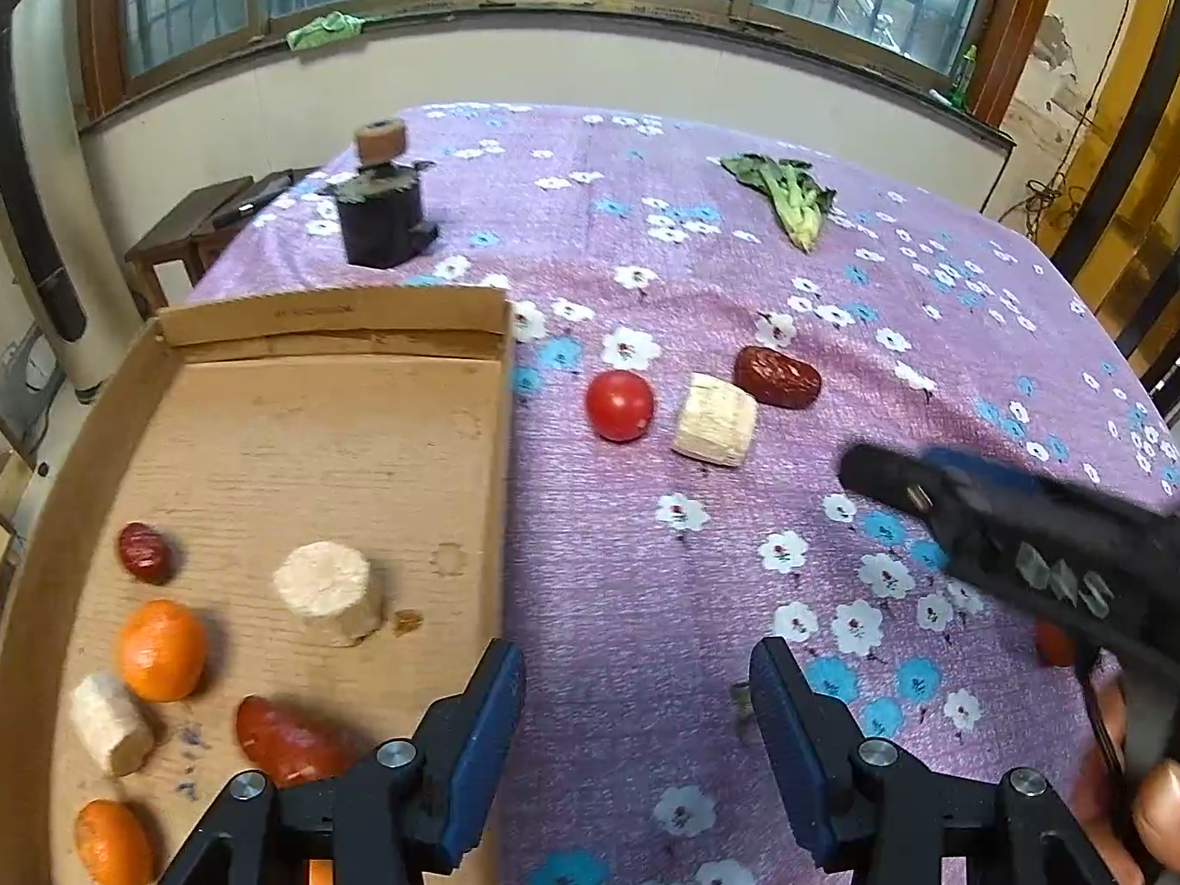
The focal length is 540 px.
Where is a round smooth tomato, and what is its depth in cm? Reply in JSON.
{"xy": [620, 406], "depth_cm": 21.7}
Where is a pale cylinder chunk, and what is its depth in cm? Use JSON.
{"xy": [715, 421], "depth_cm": 21.1}
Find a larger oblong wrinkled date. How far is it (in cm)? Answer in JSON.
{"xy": [778, 375], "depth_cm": 23.9}
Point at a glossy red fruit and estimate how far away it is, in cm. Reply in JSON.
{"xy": [287, 741], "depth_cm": 11.4}
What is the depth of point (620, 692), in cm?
17.1
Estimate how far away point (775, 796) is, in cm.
15.7
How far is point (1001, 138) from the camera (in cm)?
88.2
